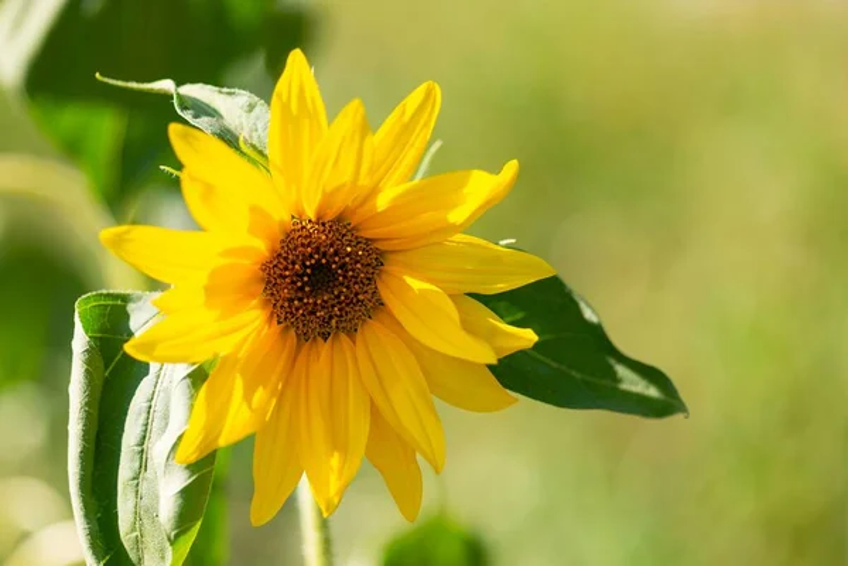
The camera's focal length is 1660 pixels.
Along the camera's viewing axis, the green leaf at x=577, y=355 is 16.1 in out.
The z-distance from the camera to the yellow petal at x=332, y=420 is 15.9 in.
The real-world distance between the flower disc florets at x=322, y=279 and the yellow petal at x=332, y=420 is approximately 1.7 in.
The flower disc florets lies at roughly 16.8 in from the camera.
